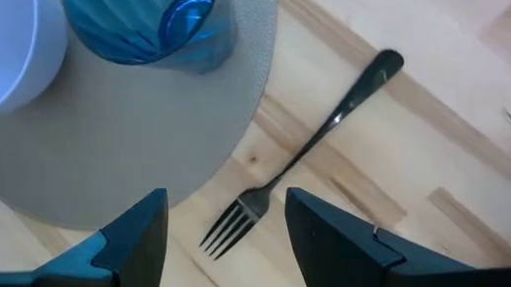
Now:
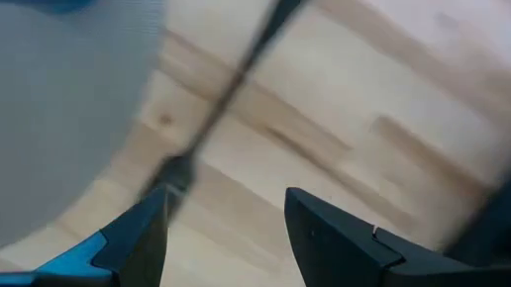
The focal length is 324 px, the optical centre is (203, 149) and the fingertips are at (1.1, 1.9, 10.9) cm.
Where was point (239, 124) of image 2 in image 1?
[309, 172]
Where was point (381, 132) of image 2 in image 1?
[437, 202]
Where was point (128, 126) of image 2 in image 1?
[222, 157]
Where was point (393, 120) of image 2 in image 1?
[449, 194]
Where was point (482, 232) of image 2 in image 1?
out of view
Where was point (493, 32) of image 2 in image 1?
out of view
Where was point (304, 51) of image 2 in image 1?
[375, 126]
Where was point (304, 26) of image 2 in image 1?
[377, 107]
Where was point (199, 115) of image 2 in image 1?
[278, 160]
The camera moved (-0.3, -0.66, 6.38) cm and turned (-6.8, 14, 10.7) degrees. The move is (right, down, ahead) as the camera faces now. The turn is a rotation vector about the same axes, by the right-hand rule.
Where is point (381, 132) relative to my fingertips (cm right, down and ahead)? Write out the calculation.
In image 1: (437, 202)
Lens distortion: small
Corrected for the turn = (437, 202) rotated by (6.8, -14, -10.7) degrees = (334, 127)
Parallax in x = 334 - 381 = -47 px
Pixels from centre = 334 - 203 = 131 px
Depth = (focal length * move right - pixels from centre * move ahead) / parallax = (324 * (-0.3) - 131 * 6.38) / (-47) = (-97.2 - 835.78) / (-47) = -932.98 / (-47) = 19.9 cm
Right of the camera: about 11.1 cm
Down from the camera: about -1.1 cm
From the fingertips = (right, down, depth) - fingertips = (11.1, -1.1, 19.9) - (1.1, 1.9, 10.9) = (10.0, -3.0, 9.0) cm
If I closed now, would that point be between the fingertips? no
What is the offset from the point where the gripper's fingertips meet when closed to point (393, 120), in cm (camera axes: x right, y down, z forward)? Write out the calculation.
In image 1: (449, 194)
Lens distortion: small
Corrected for the turn = (449, 194) rotated by (6.8, -14, -10.7) degrees = (342, 119)
Parallax in x = 342 - 393 = -51 px
Pixels from centre = 342 - 203 = 139 px
Depth = (focal length * move right - pixels from centre * move ahead) / parallax = (324 * (-0.3) - 139 * 6.38) / (-51) = (-97.2 - 886.82) / (-51) = -984.02 / (-51) = 19.3 cm
Right of the camera: about 11.5 cm
Down from the camera: about -1.8 cm
From the fingertips = (right, down, depth) - fingertips = (11.5, -1.8, 19.3) - (1.1, 1.9, 10.9) = (10.4, -3.7, 8.4) cm
If I closed now, would that point be between the fingertips? no
